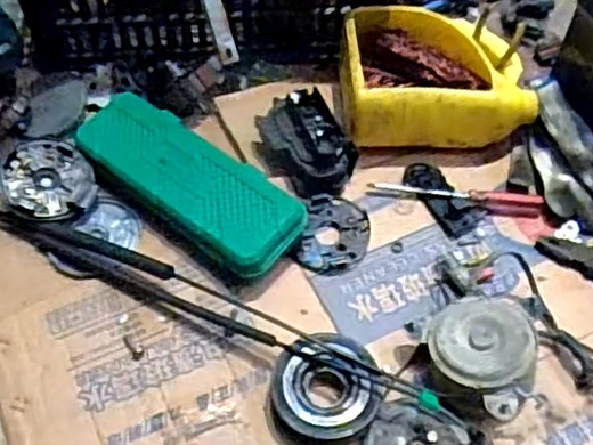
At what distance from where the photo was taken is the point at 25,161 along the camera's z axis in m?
0.843

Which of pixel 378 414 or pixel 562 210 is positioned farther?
pixel 562 210

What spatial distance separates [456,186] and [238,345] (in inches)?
12.90

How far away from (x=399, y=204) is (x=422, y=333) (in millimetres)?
182

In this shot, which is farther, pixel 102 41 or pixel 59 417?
pixel 102 41

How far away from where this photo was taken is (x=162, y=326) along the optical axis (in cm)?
76.9

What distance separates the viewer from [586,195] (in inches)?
32.80

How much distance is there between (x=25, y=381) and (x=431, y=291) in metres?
0.426

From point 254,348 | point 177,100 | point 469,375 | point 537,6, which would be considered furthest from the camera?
point 537,6

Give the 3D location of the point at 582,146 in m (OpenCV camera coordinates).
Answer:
(0.326, -0.086, 0.834)

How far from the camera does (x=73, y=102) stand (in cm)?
93.2

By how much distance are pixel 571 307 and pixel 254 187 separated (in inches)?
14.29

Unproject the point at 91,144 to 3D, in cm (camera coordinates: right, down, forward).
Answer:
(-23.6, -9.0, 85.2)

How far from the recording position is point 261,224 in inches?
30.00

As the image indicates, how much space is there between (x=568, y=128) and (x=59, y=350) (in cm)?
61.0

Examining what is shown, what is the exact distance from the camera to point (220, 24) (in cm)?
78.8

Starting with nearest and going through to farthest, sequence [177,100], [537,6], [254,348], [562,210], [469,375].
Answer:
1. [469,375]
2. [254,348]
3. [562,210]
4. [177,100]
5. [537,6]

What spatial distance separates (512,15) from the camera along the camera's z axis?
3.503 feet

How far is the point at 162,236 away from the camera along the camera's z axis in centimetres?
83.5

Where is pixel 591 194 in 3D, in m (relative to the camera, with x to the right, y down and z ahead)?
(0.337, -0.032, 0.836)

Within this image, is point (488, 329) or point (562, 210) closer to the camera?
point (488, 329)

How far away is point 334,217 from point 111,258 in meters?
0.250

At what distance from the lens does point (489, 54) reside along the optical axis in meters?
0.903
